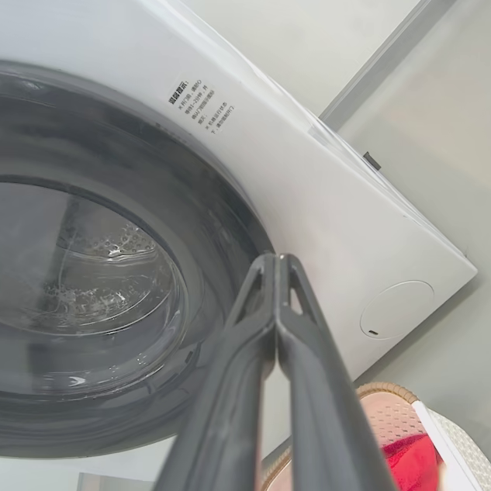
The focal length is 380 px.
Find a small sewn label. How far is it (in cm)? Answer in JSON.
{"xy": [196, 99], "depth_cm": 31.6}
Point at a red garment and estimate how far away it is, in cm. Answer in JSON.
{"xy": [410, 454], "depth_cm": 44.9}
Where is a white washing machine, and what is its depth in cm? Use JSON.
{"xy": [59, 163], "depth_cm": 30.8}
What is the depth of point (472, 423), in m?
0.469
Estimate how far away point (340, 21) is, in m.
0.833
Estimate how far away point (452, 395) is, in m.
0.504
